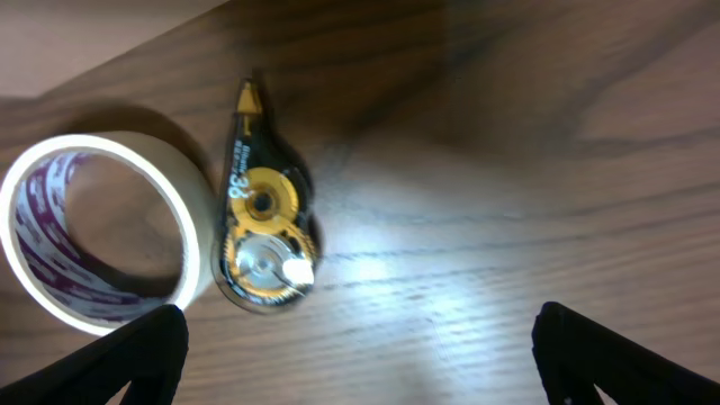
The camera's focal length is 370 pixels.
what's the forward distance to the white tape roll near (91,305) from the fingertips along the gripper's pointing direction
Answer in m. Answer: ~0.060 m.
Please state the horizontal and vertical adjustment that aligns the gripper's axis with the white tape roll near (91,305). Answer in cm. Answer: Left 12.3 cm, down 4.3 cm.
